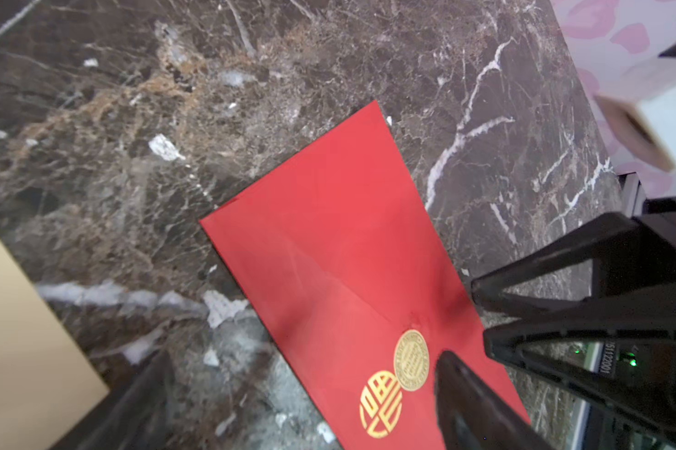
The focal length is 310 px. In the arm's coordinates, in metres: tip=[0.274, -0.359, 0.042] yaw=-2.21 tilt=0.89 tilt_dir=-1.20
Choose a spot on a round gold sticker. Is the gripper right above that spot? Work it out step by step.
Round gold sticker: pixel (410, 353)
Going straight down, the gripper lands at: (264, 351)
Gap right in the image ≈ 0.081 m
Gap up in the image ≈ -0.010 m
Image right, in the arm's axes = (cos(yaw), sin(yaw)) = (cos(-2.21), sin(-2.21)) = (-0.597, -0.803)
Image up, in the arm's axes = (-sin(yaw), cos(yaw)) = (0.803, -0.597)
Move = gap right × image right + gap up × image up = 0.081 × (-0.597, -0.803) + (-0.010) × (0.803, -0.597) = (-0.056, -0.059) m
Goal = tip + move = (0.274, -0.359) + (-0.056, -0.059) = (0.218, -0.418) m
Distance to move = √((-0.056)² + (-0.059)²) = 0.081 m
Lined up (within 0.02 m)? 0.081 ≥ 0.02, so no
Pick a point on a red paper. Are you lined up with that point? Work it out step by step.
Red paper: pixel (328, 244)
Going straight down, the gripper lands at: (264, 351)
Gap right in the image ≈ 0.029 m
Gap up in the image ≈ 0.039 m
Image right, in the arm's axes = (cos(yaw), sin(yaw)) = (cos(-2.21), sin(-2.21)) = (-0.597, -0.803)
Image up, in the arm's axes = (-sin(yaw), cos(yaw)) = (0.803, -0.597)
Move = gap right × image right + gap up × image up = 0.029 × (-0.597, -0.803) + 0.039 × (0.803, -0.597) = (0.014, -0.047) m
Goal = tip + move = (0.274, -0.359) + (0.014, -0.047) = (0.288, -0.406) m
Distance to move = √(0.014² + (-0.047)²) = 0.049 m
Lined up (within 0.02 m)? 0.049 ≥ 0.02, so no
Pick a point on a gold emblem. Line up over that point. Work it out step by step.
Gold emblem: pixel (380, 395)
Going straight down, the gripper lands at: (264, 351)
Gap right in the image ≈ 0.059 m
Gap up in the image ≈ -0.024 m
Image right, in the arm's axes = (cos(yaw), sin(yaw)) = (cos(-2.21), sin(-2.21)) = (-0.597, -0.803)
Image up, in the arm's axes = (-sin(yaw), cos(yaw)) = (0.803, -0.597)
Move = gap right × image right + gap up × image up = 0.059 × (-0.597, -0.803) + (-0.024) × (0.803, -0.597) = (-0.054, -0.033) m
Goal = tip + move = (0.274, -0.359) + (-0.054, -0.033) = (0.220, -0.392) m
Distance to move = √((-0.054)² + (-0.033)²) = 0.063 m
Lined up already (within 0.02 m)? 0.063 ≥ 0.02, so no
